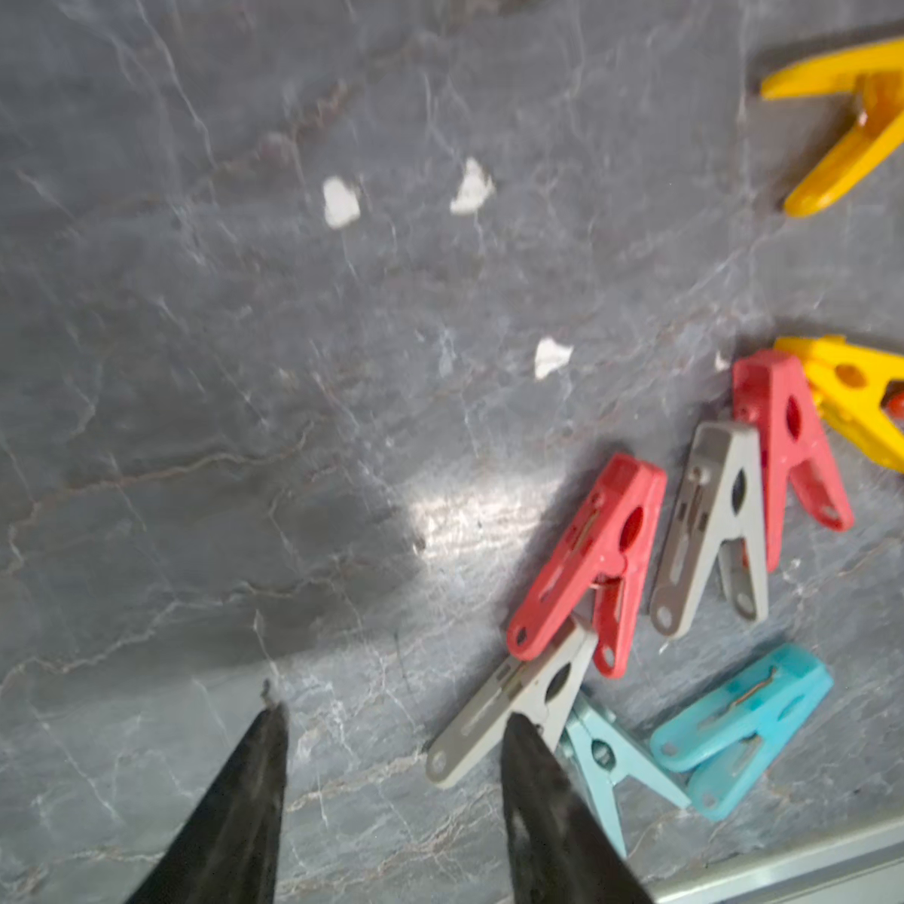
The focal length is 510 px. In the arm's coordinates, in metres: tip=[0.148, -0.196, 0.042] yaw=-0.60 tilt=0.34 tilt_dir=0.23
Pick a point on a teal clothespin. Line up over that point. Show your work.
Teal clothespin: pixel (725, 739)
Where the gripper would land: (356, 627)
Error right in the image ≈ 0.106 m
Error up in the image ≈ -0.040 m
Image right, in the arm's axes = (cos(yaw), sin(yaw)) = (cos(-0.60), sin(-0.60)) = (0.825, -0.565)
Image up, in the arm's axes = (-sin(yaw), cos(yaw)) = (0.565, 0.825)
Move = error right × image right + error up × image up = 0.106 × (0.825, -0.565) + (-0.040) × (0.565, 0.825) = (0.065, -0.093) m
New position = tip + move = (0.148, -0.196) + (0.065, -0.093) = (0.213, -0.289) m
Distance to move = √(0.065² + (-0.093)²) = 0.113 m
Lined up already (within 0.02 m)? 0.113 ≥ 0.02, so no
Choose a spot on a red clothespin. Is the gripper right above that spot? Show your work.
Red clothespin: pixel (605, 551)
Where the gripper would land: (356, 627)
Error right in the image ≈ 0.059 m
Error up in the image ≈ 0.020 m
Image right, in the arm's axes = (cos(yaw), sin(yaw)) = (cos(-0.60), sin(-0.60)) = (0.825, -0.565)
Image up, in the arm's axes = (-sin(yaw), cos(yaw)) = (0.565, 0.825)
Move = error right × image right + error up × image up = 0.059 × (0.825, -0.565) + 0.020 × (0.565, 0.825) = (0.060, -0.017) m
New position = tip + move = (0.148, -0.196) + (0.060, -0.017) = (0.208, -0.213) m
Distance to move = √(0.060² + (-0.017)²) = 0.062 m
Lined up (within 0.02 m)? 0.062 ≥ 0.02, so no
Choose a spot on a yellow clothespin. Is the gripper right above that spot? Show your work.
Yellow clothespin: pixel (851, 374)
Where the gripper would land: (356, 627)
Error right in the image ≈ 0.128 m
Error up in the image ≈ 0.059 m
Image right, in the arm's axes = (cos(yaw), sin(yaw)) = (cos(-0.60), sin(-0.60)) = (0.825, -0.565)
Image up, in the arm's axes = (-sin(yaw), cos(yaw)) = (0.565, 0.825)
Move = error right × image right + error up × image up = 0.128 × (0.825, -0.565) + 0.059 × (0.565, 0.825) = (0.139, -0.024) m
New position = tip + move = (0.148, -0.196) + (0.139, -0.024) = (0.287, -0.220) m
Distance to move = √(0.139² + (-0.024)²) = 0.141 m
Lined up (within 0.02 m)? 0.141 ≥ 0.02, so no
